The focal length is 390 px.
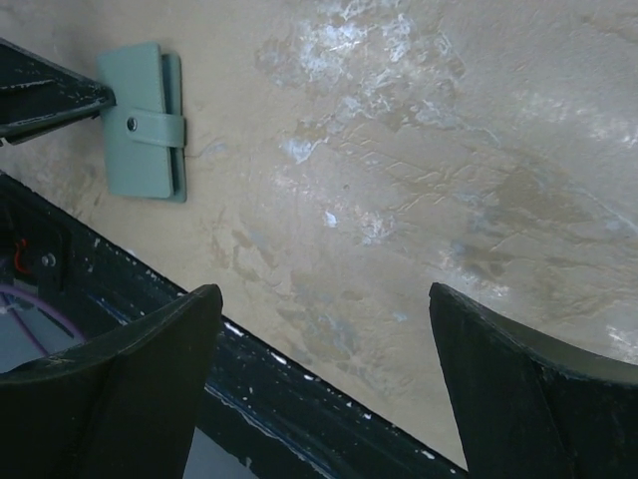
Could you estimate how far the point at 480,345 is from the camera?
0.102 metres

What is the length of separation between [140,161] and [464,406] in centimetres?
27.1

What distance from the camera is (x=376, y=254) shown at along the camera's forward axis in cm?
23.0

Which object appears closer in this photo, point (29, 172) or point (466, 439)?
point (466, 439)

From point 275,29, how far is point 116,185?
177mm

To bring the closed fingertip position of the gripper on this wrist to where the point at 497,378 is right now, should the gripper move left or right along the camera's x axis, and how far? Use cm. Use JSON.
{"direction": "right", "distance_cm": 4.2}

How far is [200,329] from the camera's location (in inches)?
5.01

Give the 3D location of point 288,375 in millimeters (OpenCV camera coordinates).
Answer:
(-27, 93, 279)

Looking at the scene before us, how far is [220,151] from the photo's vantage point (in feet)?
0.881

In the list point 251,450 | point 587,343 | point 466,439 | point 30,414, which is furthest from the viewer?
point 251,450

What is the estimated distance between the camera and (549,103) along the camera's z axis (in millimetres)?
173

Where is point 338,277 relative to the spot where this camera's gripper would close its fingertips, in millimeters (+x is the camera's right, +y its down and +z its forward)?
(9, 2, 96)

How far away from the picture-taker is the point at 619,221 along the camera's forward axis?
0.558 ft

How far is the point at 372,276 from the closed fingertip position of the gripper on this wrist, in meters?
0.089

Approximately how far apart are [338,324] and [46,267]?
329mm

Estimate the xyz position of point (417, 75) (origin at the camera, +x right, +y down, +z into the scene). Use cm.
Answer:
(4.6, -8.6, 19.8)

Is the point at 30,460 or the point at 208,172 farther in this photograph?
the point at 208,172

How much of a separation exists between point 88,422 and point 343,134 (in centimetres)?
18.8

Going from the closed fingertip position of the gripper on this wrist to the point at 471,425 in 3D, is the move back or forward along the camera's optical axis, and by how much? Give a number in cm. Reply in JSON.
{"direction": "back", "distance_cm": 4.1}

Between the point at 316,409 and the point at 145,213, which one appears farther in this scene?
the point at 145,213

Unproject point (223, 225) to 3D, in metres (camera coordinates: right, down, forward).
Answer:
(-0.074, -0.015, 0.282)

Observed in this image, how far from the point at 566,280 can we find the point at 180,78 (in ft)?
0.881

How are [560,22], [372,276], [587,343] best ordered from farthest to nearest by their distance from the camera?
1. [372,276]
2. [587,343]
3. [560,22]

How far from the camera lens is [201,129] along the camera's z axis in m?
0.273

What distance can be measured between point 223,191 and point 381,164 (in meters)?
0.118

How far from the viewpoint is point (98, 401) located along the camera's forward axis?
7.3 centimetres

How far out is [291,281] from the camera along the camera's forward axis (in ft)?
0.865
